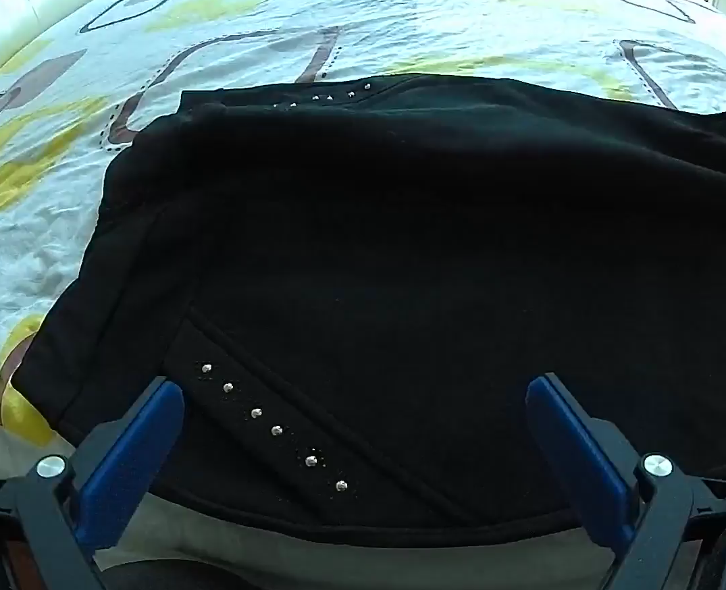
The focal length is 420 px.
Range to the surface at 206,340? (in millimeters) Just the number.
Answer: 190
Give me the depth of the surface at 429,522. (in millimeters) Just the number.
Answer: 142
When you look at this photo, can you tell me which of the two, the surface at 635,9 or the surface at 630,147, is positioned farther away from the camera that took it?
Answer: surface at 635,9
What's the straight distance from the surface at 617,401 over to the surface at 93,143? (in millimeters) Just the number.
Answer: 467
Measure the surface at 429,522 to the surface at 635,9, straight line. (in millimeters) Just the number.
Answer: 865
